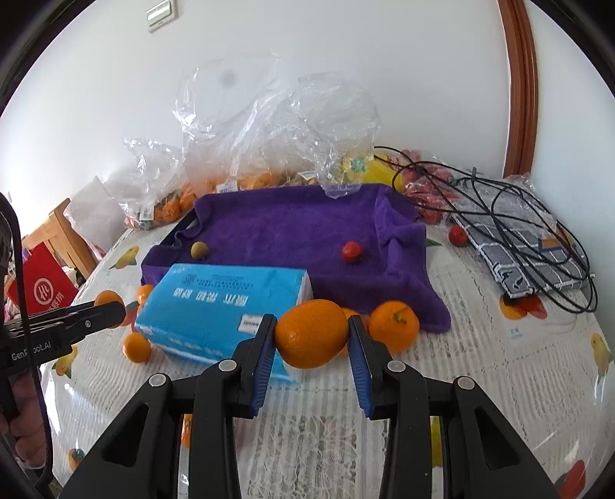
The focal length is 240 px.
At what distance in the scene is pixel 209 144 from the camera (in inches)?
12.53

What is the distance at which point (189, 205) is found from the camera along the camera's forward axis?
451mm

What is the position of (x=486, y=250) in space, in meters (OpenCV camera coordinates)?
(0.217, -0.013, 0.236)

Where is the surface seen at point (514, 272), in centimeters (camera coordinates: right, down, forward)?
(23.3, 1.3, 19.9)

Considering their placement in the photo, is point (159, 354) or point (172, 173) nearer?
point (159, 354)

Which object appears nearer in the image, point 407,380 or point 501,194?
point 407,380

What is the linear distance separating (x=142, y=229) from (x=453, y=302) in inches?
23.10

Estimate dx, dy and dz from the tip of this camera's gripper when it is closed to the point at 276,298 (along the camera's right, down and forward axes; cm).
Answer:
(-2.8, -0.9, 4.5)

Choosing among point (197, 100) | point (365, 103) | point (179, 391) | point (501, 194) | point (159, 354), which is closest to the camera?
point (179, 391)

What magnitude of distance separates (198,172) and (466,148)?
1.877ft

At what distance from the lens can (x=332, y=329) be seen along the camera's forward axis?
10.3 cm

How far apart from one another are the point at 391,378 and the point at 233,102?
1.257 ft

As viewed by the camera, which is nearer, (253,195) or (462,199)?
(462,199)

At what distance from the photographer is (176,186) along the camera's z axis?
0.362 m

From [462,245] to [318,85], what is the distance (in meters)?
0.268

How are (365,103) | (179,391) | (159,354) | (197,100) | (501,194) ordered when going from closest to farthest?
(179,391) < (159,354) < (365,103) < (197,100) < (501,194)

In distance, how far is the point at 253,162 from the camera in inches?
14.66

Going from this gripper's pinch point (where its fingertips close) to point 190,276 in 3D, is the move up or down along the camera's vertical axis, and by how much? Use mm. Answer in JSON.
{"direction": "up", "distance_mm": 22}

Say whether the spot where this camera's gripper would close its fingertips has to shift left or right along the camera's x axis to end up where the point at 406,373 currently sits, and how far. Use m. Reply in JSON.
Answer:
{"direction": "right", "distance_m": 0.032}

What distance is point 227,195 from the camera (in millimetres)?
403

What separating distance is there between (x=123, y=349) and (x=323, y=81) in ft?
1.192

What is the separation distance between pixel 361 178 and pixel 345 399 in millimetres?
305

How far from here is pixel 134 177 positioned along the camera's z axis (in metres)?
0.334

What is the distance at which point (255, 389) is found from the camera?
0.069 meters

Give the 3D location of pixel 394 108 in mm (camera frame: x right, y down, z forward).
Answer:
(171, -316, 392)

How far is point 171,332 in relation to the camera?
161mm

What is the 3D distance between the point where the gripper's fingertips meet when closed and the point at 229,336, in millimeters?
66
